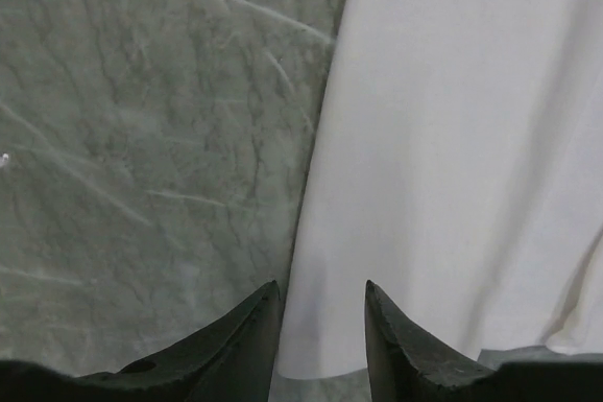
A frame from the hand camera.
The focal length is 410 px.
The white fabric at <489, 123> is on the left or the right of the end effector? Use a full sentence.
With the gripper as reference, the white fabric at <489, 123> sits to the right.

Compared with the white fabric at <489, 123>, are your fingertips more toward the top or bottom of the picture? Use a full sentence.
The fingertips are closer to the bottom edge than the white fabric at <489, 123>.

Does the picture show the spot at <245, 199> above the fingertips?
Yes.

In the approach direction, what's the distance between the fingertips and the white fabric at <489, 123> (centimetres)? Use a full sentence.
Looking down the gripper's axis, the fingertips are behind the white fabric at <489, 123> by 7.6 cm.

